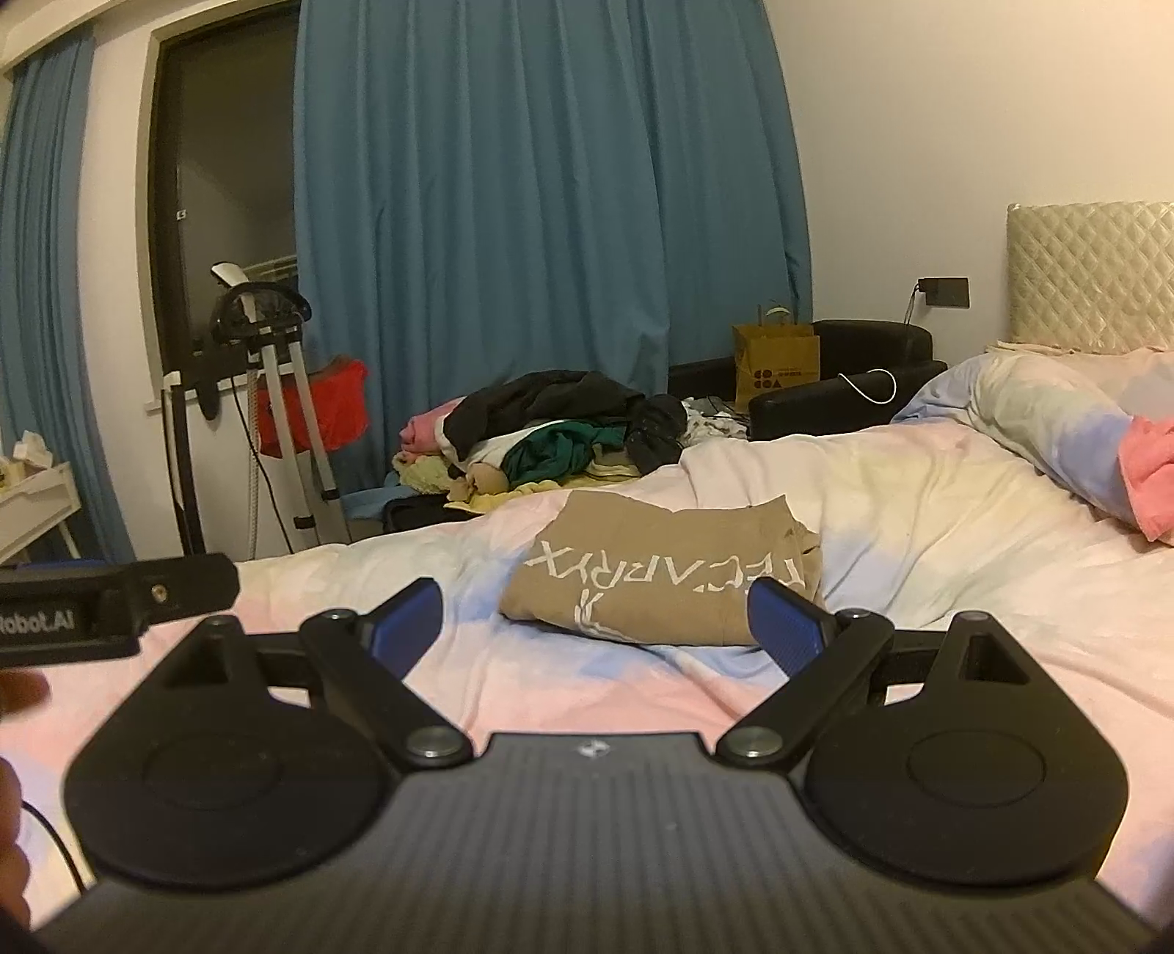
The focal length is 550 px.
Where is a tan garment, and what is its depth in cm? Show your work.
Pixel: (617, 568)
Edge pixels: (519, 565), (821, 573)
Apparent size = sqrt((821 - 519)^2 + (573 - 565)^2) = 302 px
Real size: about 26.9 cm
Depth = focal length * real size / apparent size = 550 * 26.9 / 302 = 49.0 cm
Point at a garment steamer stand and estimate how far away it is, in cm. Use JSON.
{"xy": [263, 332], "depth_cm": 95.5}
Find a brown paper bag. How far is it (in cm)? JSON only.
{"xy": [772, 356], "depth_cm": 158.1}
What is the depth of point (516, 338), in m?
1.630
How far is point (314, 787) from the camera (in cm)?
4.5
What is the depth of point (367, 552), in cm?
63.9
